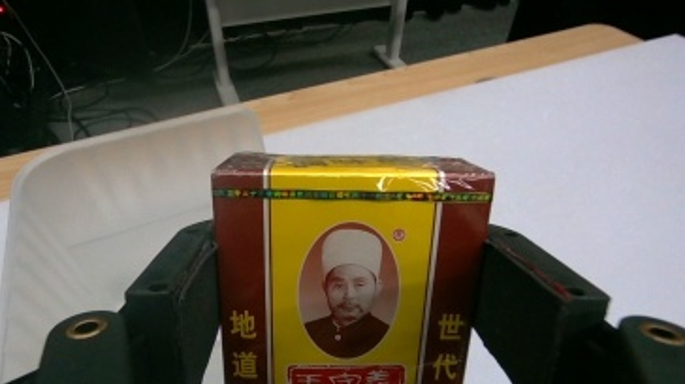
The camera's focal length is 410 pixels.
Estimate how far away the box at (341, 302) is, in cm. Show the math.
True size ≈ 5.5 cm
Endpoints: (220, 300), (470, 305)
Size in pixels = √((470 − 220)² + (305 − 300)²) = 250 px
Distance = focal length × true size / size in pixels = 410 × 5.5 / 250 = 9.0 cm
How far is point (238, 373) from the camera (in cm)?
9.5
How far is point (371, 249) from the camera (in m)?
0.086
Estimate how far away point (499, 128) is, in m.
0.365
